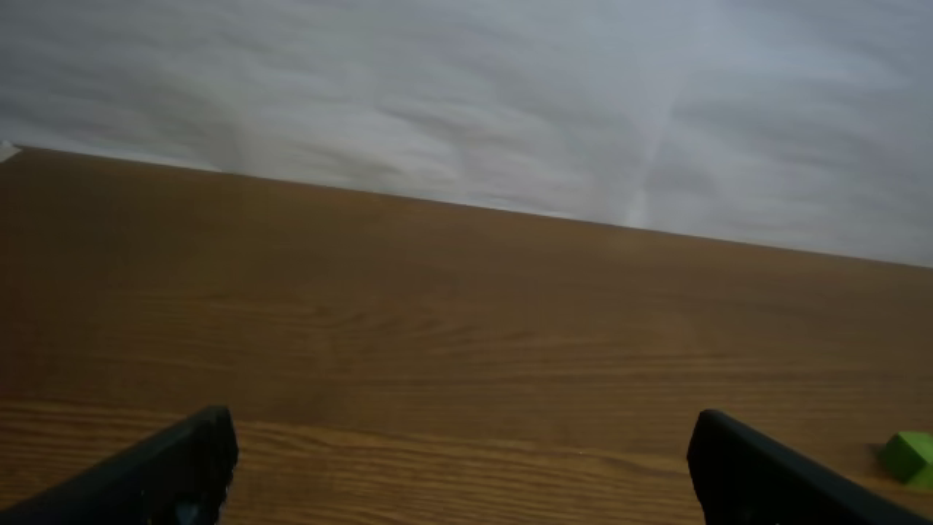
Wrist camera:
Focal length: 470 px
Horizontally, the green cube at <906, 457> is offset from the gripper to the right.
The remaining forward travel before the fingers are even with the green cube at <906, 457> is 18.4 centimeters.
In the wrist camera image, pointing straight at the green cube at <906, 457> requires the gripper to move down.
